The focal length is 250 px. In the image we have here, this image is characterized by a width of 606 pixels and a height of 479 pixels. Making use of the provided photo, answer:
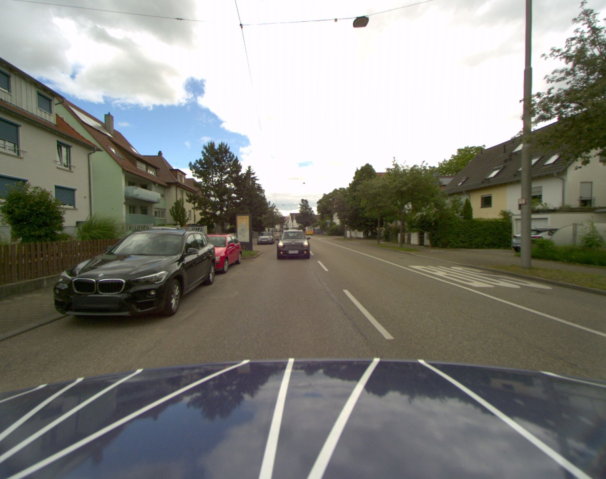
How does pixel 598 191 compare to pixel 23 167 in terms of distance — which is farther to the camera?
pixel 598 191

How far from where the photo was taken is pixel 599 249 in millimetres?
10233

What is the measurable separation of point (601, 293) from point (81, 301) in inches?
450

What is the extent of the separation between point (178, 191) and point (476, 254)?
35009 millimetres

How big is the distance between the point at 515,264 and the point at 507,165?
63.8ft

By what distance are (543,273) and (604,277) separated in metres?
1.54

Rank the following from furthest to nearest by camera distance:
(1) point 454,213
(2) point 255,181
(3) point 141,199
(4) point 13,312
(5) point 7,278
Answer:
(2) point 255,181
(3) point 141,199
(1) point 454,213
(5) point 7,278
(4) point 13,312

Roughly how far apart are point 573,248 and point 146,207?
36010 mm

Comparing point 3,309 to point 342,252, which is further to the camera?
point 342,252

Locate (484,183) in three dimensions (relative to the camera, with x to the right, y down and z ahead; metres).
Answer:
(18.57, -5.75, 26.81)

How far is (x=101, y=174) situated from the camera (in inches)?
914

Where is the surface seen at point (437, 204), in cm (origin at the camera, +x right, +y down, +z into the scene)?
(930, -246, 1811)

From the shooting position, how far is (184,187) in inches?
1423

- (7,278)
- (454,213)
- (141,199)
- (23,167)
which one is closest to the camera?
(7,278)

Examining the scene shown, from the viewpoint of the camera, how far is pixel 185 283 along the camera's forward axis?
17.3 feet

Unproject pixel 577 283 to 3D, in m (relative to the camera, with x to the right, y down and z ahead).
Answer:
(7.97, 1.28, 7.82)

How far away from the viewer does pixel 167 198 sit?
33852mm

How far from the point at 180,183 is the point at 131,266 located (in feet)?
110

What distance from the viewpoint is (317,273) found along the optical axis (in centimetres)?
1004

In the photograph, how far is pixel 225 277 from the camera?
907 centimetres

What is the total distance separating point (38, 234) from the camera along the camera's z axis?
22.8ft

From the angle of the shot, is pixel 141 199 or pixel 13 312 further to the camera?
pixel 141 199

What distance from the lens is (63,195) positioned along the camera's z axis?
15.5 metres
